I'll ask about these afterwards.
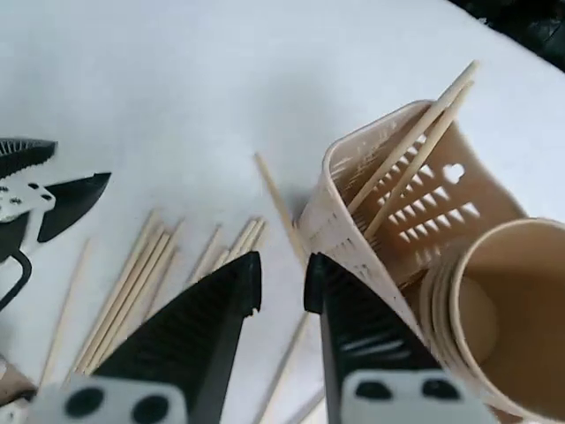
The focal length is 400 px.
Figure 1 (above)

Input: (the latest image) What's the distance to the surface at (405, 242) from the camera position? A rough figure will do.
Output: 302 mm
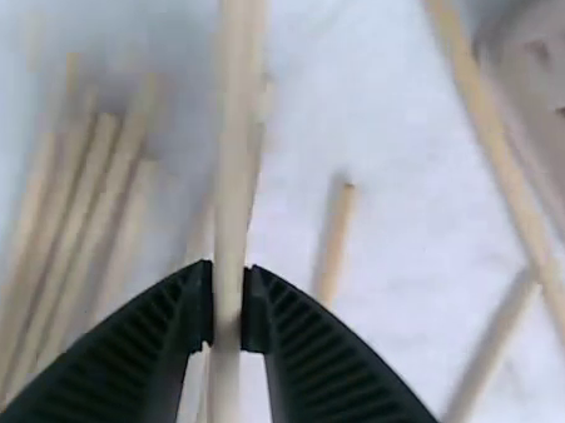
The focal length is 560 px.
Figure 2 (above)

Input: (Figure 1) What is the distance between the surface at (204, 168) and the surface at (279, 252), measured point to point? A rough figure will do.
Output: 96 mm
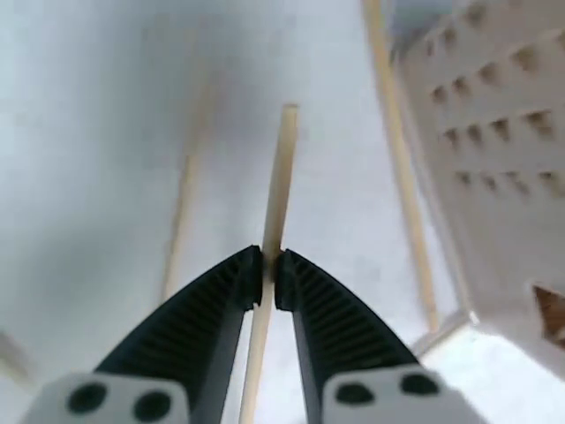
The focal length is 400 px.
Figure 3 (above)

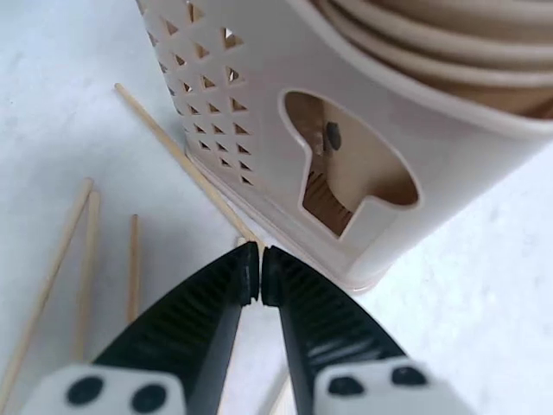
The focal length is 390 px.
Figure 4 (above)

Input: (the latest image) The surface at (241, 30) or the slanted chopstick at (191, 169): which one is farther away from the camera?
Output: the slanted chopstick at (191, 169)
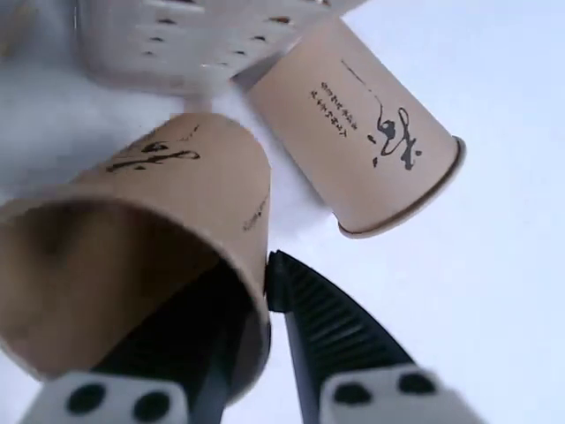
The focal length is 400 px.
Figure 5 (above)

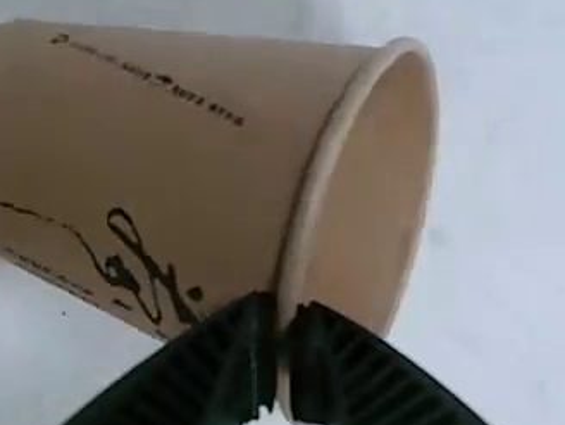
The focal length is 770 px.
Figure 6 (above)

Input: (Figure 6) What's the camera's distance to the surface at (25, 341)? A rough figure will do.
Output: 224 mm
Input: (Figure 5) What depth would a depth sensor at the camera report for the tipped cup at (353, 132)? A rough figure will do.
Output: 165 mm
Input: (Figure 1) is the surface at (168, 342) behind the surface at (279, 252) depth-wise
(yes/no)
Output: no
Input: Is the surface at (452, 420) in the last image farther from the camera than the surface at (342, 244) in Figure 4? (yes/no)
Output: no
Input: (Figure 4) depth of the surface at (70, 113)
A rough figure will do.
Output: 254 mm
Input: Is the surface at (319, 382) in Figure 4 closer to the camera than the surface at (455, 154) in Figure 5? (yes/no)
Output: yes
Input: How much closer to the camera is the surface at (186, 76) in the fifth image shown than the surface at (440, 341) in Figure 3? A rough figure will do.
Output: 34 mm
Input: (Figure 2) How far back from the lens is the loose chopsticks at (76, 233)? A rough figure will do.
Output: 165 mm
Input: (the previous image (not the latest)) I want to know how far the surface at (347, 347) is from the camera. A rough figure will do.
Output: 91 mm
